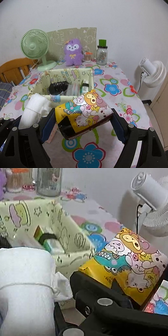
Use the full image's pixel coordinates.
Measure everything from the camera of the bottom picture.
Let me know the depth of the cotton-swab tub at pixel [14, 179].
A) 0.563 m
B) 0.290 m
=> A)
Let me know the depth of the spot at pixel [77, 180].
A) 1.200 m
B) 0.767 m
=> B)
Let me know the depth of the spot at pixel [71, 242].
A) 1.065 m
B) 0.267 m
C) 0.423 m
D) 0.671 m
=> B)
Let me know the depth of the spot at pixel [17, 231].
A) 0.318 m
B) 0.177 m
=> A)
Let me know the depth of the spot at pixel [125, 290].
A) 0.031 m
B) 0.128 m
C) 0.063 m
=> B)
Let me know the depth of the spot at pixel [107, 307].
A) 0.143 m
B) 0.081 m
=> B)
